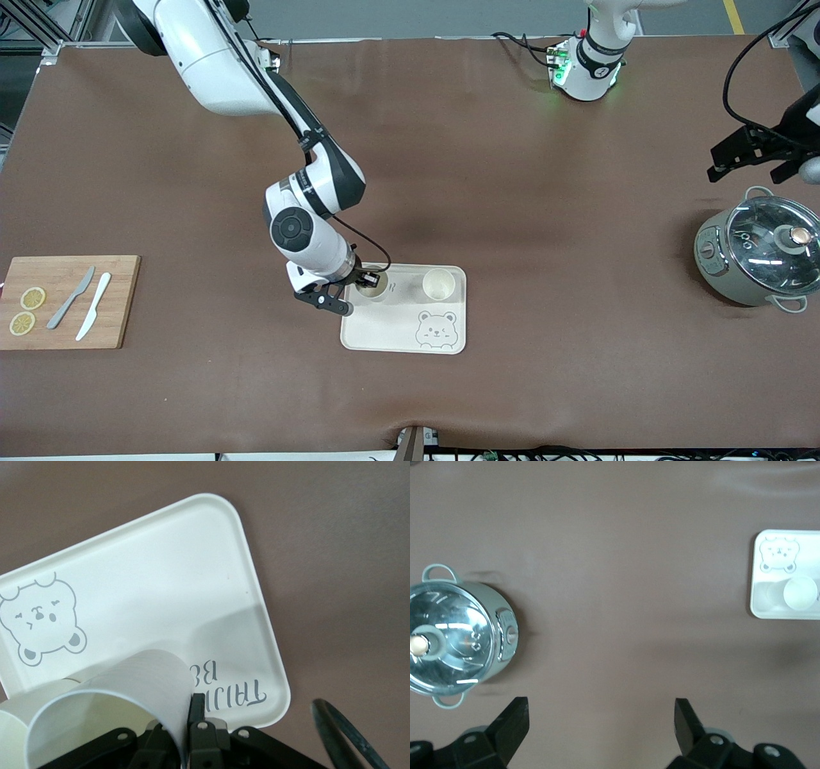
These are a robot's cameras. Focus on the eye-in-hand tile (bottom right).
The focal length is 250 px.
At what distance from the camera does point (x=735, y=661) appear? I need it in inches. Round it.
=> 26 inches.
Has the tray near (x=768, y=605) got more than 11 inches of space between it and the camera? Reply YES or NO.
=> YES.
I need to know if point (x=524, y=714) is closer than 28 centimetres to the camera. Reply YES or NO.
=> YES.
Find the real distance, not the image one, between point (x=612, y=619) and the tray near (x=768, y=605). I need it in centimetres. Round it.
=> 41 centimetres.
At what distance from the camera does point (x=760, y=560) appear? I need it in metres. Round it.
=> 0.63 metres.
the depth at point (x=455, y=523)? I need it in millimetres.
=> 620 millimetres.
